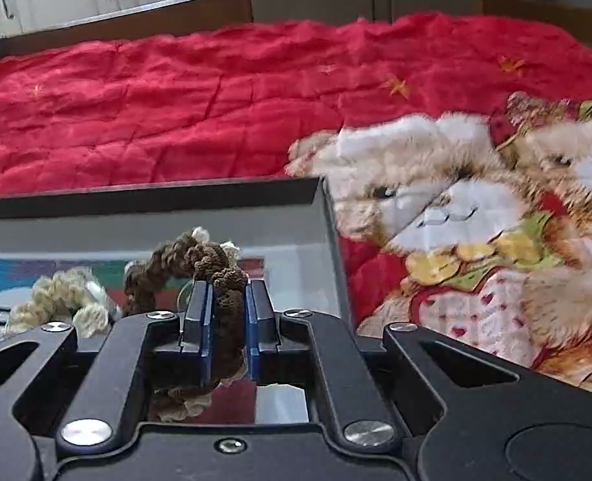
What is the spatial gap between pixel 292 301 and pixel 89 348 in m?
0.129

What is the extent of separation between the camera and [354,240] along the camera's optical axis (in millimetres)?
246

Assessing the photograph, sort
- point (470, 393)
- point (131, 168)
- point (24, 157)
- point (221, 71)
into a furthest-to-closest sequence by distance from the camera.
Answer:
point (221, 71) > point (24, 157) > point (131, 168) > point (470, 393)

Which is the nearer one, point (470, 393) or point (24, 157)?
point (470, 393)

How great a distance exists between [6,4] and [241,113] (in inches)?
68.98

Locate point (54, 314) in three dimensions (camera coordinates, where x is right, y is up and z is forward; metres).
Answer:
(-0.108, -0.036, 0.199)

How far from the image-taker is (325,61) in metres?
0.414

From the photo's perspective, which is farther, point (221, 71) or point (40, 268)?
point (221, 71)

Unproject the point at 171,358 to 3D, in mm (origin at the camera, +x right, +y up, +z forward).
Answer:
(-23, -23, 90)

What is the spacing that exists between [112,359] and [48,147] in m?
0.323

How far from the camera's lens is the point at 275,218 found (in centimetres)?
23.1

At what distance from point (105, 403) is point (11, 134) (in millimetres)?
389

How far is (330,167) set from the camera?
0.294 m

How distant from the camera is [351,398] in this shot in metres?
0.070

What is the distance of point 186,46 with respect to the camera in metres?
0.447

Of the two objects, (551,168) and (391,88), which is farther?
(391,88)

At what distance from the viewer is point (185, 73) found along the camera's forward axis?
412 millimetres

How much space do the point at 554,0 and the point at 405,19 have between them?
3.442 feet

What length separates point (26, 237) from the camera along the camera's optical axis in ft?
0.765

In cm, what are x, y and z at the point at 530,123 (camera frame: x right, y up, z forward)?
(17.1, 7.7, 31.1)

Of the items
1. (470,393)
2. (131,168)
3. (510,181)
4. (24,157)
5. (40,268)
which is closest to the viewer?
(470,393)

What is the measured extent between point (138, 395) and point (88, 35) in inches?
27.51

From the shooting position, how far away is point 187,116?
1.159 feet
